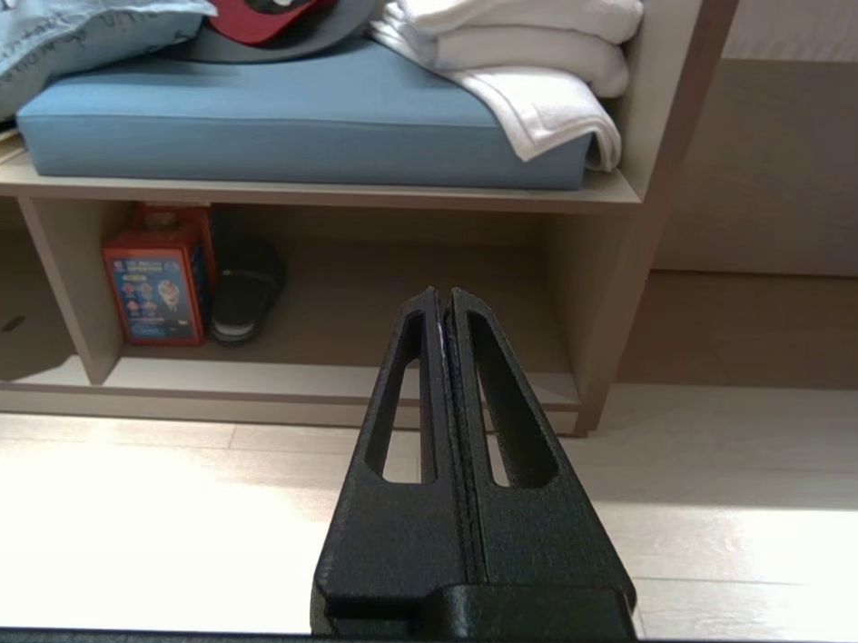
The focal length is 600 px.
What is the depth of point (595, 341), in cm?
88.5
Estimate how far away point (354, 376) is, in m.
0.98
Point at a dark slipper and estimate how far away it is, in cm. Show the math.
Position in the image: (250, 260)
Endpoints: (217, 289), (278, 294)
Size in pixels = √((278 − 217)² + (294 − 289)²) = 61 px
Real size ≈ 10.8 cm
Depth = focal length × real size / size in pixels = 600 × 10.8 / 61 = 106.2 cm
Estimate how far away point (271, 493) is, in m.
0.89
